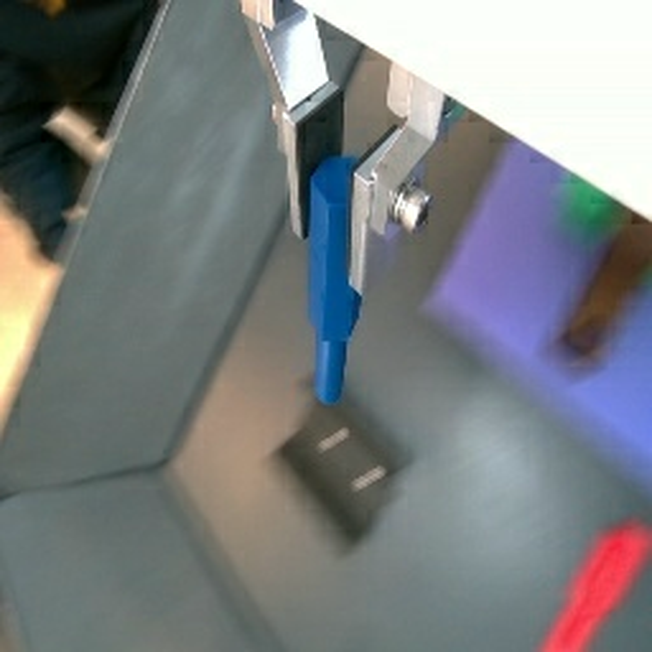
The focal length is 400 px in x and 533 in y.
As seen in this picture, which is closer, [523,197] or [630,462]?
[630,462]

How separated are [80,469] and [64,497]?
0.03 meters

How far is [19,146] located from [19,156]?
0.01 metres

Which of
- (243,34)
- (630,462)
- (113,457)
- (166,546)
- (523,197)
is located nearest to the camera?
(630,462)

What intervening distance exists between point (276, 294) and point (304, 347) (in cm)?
6.9

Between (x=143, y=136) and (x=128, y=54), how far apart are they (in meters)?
0.50

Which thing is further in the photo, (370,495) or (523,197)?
(370,495)

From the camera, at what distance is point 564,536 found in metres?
0.34

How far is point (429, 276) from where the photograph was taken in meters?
0.43

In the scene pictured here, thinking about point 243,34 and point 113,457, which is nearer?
point 243,34

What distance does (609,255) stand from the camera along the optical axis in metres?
0.29

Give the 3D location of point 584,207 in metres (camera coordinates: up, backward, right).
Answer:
(0.067, -0.297, 0.201)

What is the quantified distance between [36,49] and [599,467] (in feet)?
3.16

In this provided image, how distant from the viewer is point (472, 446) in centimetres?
38.8

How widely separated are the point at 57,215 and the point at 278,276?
475 mm

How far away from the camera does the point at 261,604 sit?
474 mm

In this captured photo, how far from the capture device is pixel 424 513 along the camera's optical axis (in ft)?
1.32

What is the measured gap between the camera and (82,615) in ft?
1.51

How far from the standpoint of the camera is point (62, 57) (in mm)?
745

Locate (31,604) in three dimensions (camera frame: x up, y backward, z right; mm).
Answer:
(-245, -461, -335)

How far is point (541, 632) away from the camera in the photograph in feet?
1.13

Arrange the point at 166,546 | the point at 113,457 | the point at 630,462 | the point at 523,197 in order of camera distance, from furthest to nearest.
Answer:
the point at 113,457
the point at 166,546
the point at 523,197
the point at 630,462

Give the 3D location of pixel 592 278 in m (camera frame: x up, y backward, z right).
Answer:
(0.027, -0.305, 0.212)
